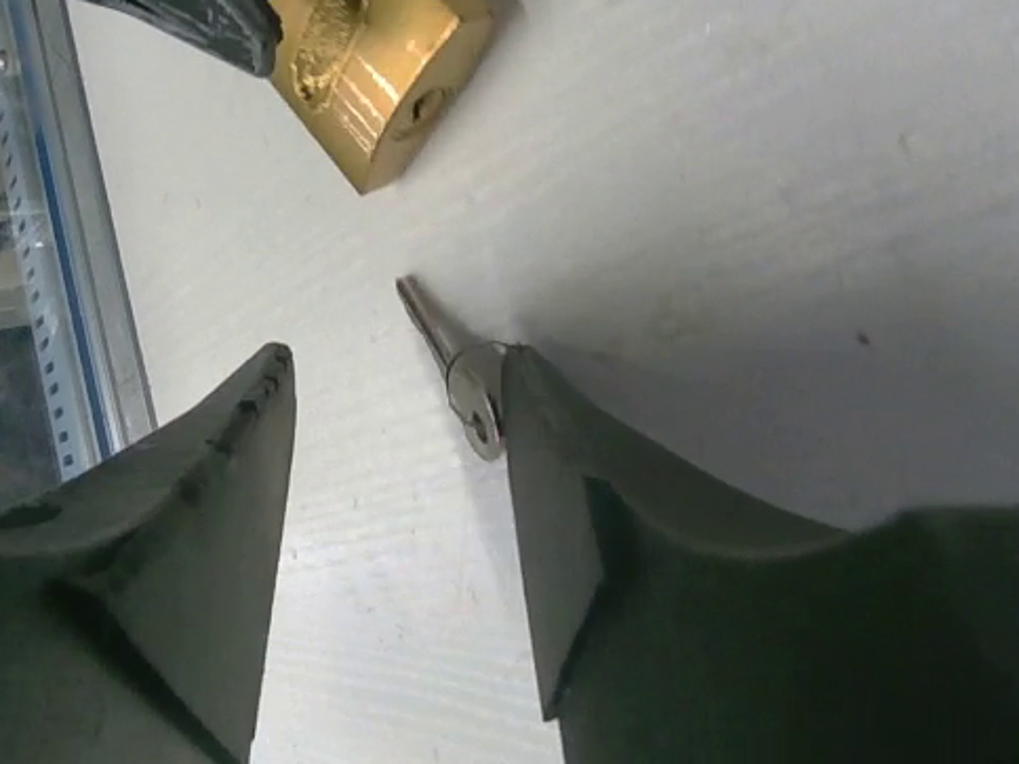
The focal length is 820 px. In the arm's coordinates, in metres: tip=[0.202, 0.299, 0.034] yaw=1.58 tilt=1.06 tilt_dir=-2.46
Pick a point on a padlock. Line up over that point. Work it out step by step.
Padlock: at (386, 22)
Where the gripper would land: (469, 346)
Gap right in the image: about -0.002 m
Gap up in the image: about 0.060 m
Image right, in the arm's axes = (cos(yaw), sin(yaw)) = (cos(1.58), sin(1.58)) = (-0.009, 1.000)
Image up, in the arm's axes = (-sin(yaw), cos(yaw)) = (-1.000, -0.009)
Move = gap right * image right + gap up * image up = -0.002 * (-0.009, 1.000) + 0.060 * (-1.000, -0.009) = (-0.060, -0.003) m
Target = tip + move = (0.202, 0.299) + (-0.060, -0.003) = (0.142, 0.296) m
Distance to move = sqrt((-0.060)^2 + (-0.003)^2) = 0.060 m
Lined up already (within 0.02 m)? 0.060 >= 0.02, so no
